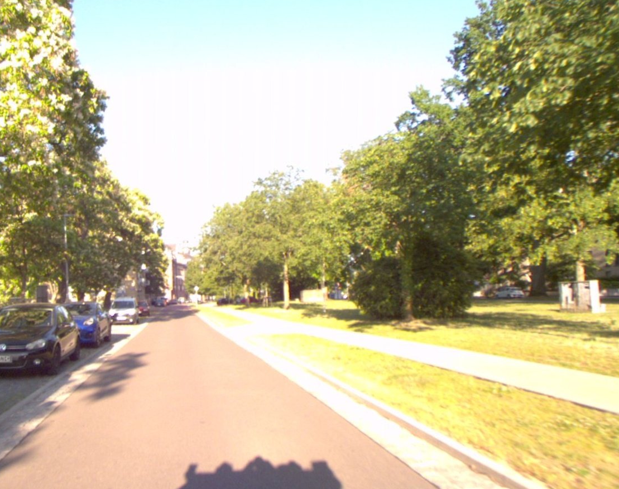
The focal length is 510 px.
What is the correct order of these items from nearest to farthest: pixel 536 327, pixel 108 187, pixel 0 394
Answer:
pixel 0 394 < pixel 536 327 < pixel 108 187

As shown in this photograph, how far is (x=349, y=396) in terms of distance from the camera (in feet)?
26.1

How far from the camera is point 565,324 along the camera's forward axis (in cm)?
1900

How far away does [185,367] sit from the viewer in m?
11.0

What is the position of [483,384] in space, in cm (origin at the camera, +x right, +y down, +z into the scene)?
(250, 217, 847)

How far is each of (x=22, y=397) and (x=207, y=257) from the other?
46.9 meters

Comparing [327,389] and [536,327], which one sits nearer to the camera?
[327,389]

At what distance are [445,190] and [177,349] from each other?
10.5 meters

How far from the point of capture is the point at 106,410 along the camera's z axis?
685 cm

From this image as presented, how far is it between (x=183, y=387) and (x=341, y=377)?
294 cm

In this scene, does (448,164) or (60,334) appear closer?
(60,334)

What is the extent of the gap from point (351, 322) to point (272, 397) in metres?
15.0

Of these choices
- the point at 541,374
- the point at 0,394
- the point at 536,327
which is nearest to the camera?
the point at 0,394

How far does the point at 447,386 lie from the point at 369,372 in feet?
5.87

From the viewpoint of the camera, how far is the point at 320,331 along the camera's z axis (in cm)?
2019

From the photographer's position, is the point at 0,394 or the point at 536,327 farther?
the point at 536,327

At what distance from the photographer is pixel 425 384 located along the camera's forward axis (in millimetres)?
8588

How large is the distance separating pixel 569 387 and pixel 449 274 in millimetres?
12974

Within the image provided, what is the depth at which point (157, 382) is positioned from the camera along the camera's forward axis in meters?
9.10

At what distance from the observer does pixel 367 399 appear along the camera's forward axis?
7756mm

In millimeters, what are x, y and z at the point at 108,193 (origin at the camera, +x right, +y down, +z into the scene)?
(-15838, -4138, 38008)

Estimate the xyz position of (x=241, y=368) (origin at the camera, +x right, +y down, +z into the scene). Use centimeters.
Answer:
(-155, 272, 1103)

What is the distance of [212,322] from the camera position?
3118 cm
